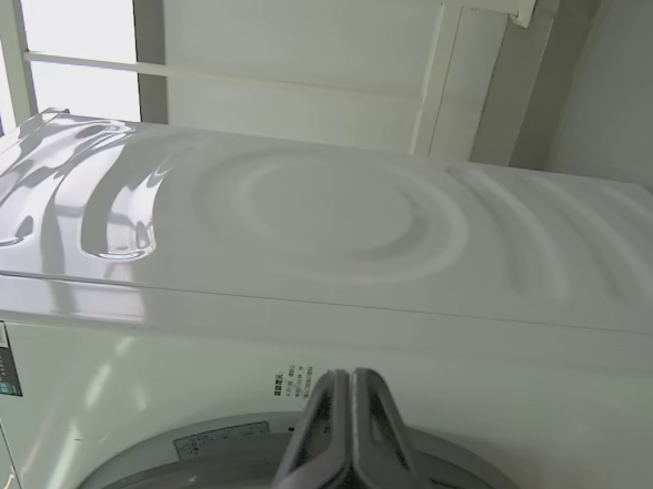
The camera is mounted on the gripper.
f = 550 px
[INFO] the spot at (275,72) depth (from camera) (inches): 47.3
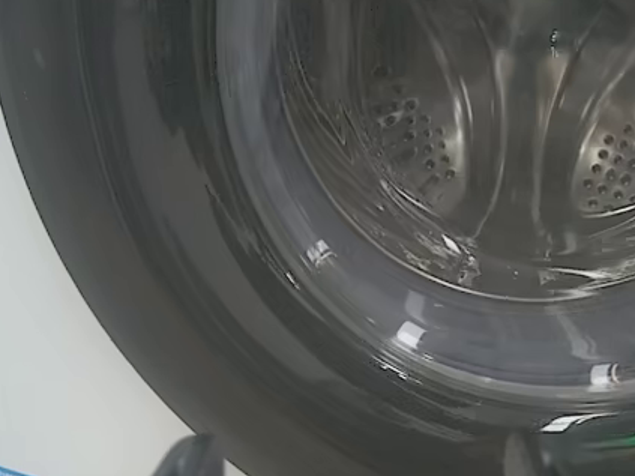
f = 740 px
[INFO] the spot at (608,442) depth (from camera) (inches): 13.6
